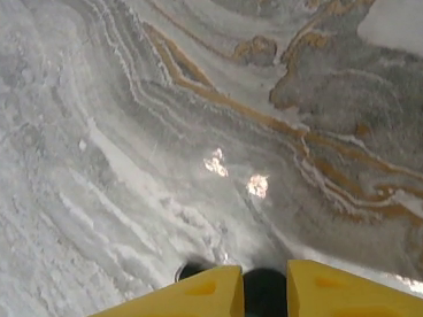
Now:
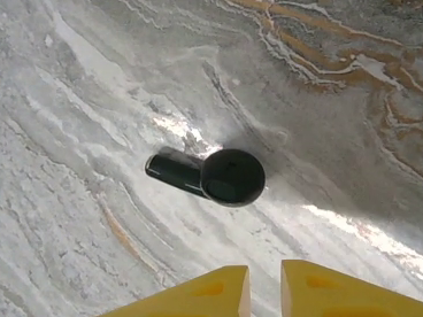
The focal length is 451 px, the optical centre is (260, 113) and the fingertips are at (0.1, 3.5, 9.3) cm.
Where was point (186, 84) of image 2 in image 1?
[218, 200]
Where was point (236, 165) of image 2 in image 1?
[267, 293]
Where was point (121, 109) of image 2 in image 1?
[151, 216]
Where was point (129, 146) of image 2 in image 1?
[158, 252]
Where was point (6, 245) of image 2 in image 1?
out of view
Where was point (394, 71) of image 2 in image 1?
out of view
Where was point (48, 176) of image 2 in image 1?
[78, 270]
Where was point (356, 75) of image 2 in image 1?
[394, 209]
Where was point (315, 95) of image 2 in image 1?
[350, 225]
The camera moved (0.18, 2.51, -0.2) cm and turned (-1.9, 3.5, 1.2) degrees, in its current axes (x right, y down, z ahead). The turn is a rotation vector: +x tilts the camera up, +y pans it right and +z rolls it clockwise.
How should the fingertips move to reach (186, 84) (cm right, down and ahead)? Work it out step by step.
In image 1: (218, 200)
Lens distortion: small
Without the rotation = (218, 200) rotated by (1.9, -3.5, -1.2) degrees = (192, 186)
Shift in y = 186 - 84 = 102 px
Pixels from centre = 186 - 113 = 73 px
Depth = (focal length * move down - pixels from centre * move ahead) / shift = (451 * 2.51 - 73 * (-0.2)) / 102 = (1132.01 - (-14.6)) / 102 = 1146.61 / 102 = 11.2 cm
Right of the camera = (x - centre x) * depth / focal length = (186 - 260) * 11.2 / 451 = -1.8 cm
Down from the camera = (y - centre y) * depth / focal length = (84 - 113) * 11.2 / 451 = -0.7 cm
From the fingertips = (right, down, depth) - fingertips = (-1.8, -0.7, 11.2) - (0.1, 3.5, 9.3) = (-1.9, -4.2, 1.9) cm
Between the fingers? no
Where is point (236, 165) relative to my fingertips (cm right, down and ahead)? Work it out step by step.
In image 1: (267, 293)
Lens distortion: small
Without the rotation = (267, 293) rotated by (1.9, -3.5, -1.2) degrees = (243, 276)
Shift in y = 276 - 165 = 111 px
Pixels from centre = 276 - 113 = 163 px
Depth = (focal length * move down - pixels from centre * move ahead) / shift = (451 * 2.51 - 163 * (-0.2)) / 111 = (1132.01 - (-32.6)) / 111 = 1164.61 / 111 = 10.5 cm
Right of the camera = (x - centre x) * depth / focal length = (236 - 260) * 10.5 / 451 = -0.6 cm
Down from the camera = (y - centre y) * depth / focal length = (165 - 113) * 10.5 / 451 = 1.2 cm
From the fingertips = (right, down, depth) - fingertips = (-0.6, 1.2, 10.5) - (0.1, 3.5, 9.3) = (-0.7, -2.3, 1.2) cm
Between the fingers? no
